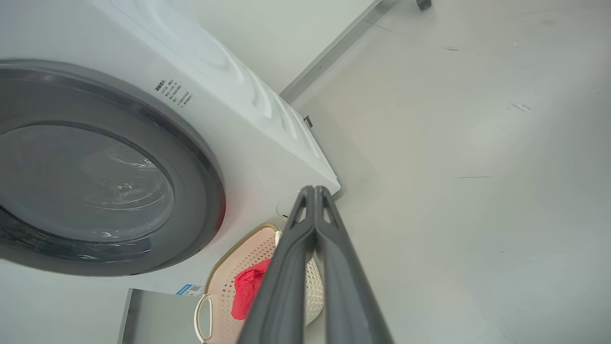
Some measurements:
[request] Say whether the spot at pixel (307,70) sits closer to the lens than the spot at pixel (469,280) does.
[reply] nope
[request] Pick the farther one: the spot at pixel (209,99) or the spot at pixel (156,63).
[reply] spot at pixel (209,99)
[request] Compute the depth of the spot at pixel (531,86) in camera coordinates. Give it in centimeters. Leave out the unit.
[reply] 45.7
